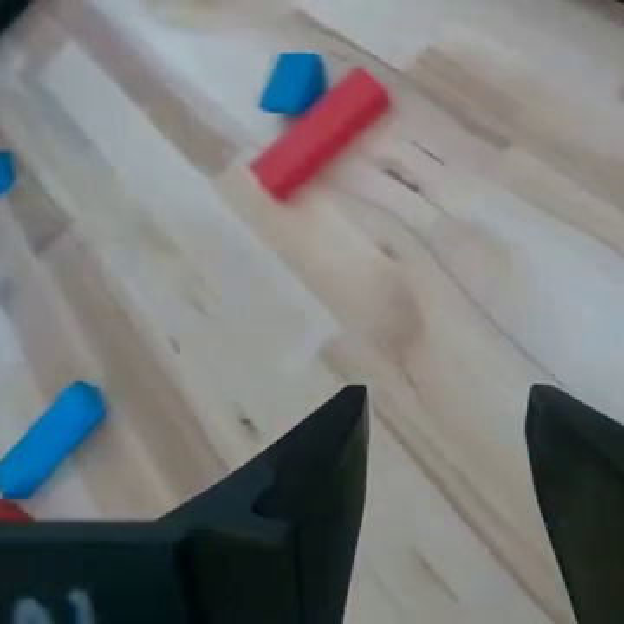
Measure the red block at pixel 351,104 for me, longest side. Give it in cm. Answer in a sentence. I'd guess 8.9 centimeters.
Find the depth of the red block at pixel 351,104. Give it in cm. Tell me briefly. Estimated at 32.8 centimeters.
